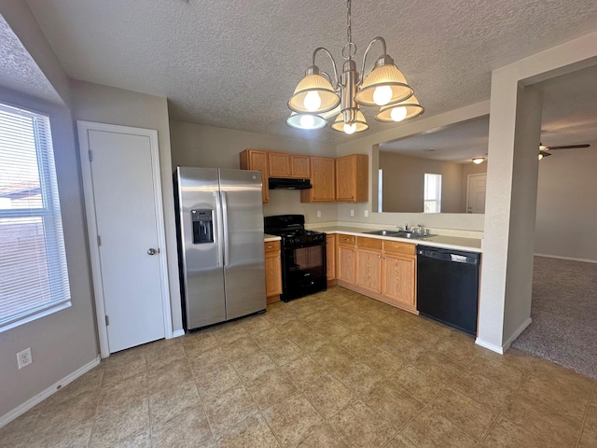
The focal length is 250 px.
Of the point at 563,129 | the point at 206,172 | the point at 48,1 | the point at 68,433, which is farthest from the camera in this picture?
the point at 563,129

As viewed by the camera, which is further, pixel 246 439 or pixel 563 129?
pixel 563 129

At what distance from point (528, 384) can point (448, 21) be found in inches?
104

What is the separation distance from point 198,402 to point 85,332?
1.28 meters

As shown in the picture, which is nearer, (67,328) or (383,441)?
(383,441)

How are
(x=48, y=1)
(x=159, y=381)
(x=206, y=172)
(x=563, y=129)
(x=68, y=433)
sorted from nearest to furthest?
1. (x=48, y=1)
2. (x=68, y=433)
3. (x=159, y=381)
4. (x=206, y=172)
5. (x=563, y=129)

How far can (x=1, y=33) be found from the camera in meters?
1.18

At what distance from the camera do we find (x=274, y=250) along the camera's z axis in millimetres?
3465

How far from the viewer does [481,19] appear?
5.08 feet

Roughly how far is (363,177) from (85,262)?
3.83 meters

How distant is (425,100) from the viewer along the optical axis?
9.12ft

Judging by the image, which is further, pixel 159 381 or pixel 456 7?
pixel 159 381

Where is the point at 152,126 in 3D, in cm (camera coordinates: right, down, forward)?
(-149, -100, 251)

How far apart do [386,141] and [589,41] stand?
2.32 metres

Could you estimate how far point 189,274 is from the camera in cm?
272

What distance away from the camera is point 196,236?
9.01 feet

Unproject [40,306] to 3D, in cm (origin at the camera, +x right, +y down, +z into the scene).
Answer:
(-199, 64, 189)

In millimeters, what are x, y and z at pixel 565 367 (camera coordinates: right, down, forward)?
(2213, 1186, 2031)

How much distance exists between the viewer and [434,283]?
2.78m

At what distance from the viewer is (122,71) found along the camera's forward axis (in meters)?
2.06

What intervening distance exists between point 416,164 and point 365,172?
298cm

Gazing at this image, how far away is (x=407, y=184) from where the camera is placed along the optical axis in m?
6.25

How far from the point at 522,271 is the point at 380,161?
387cm
